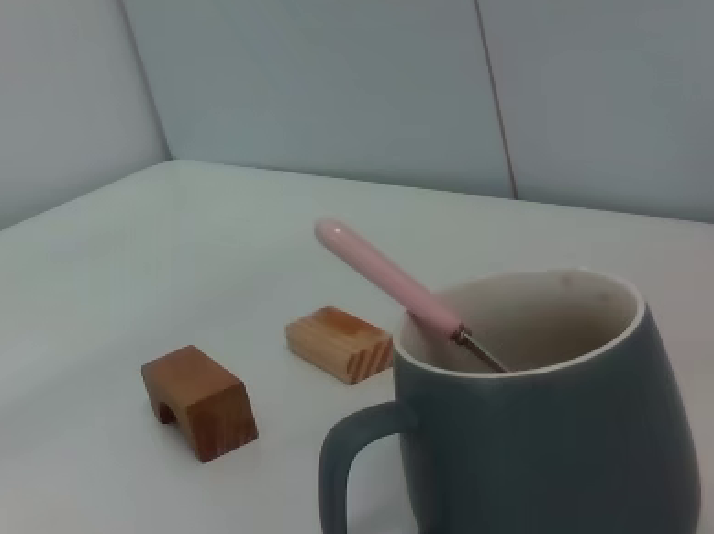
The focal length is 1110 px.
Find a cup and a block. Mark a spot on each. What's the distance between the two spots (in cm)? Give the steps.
Cup: at (551, 468), depth ≈ 33.0 cm
Block: at (200, 395), depth ≈ 49.4 cm
Difference across the image ≈ 10.5 cm
Depth difference = 49.4 − 33.0 = 16.4 cm
Total distance = √(difference across the image² + depth difference²) = √(10.5² + 16.4²) = 19.5 cm
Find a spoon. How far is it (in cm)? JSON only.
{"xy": [375, 267], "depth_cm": 38.6}
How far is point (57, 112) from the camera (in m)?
1.01
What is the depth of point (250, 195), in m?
0.88
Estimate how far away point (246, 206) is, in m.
0.86
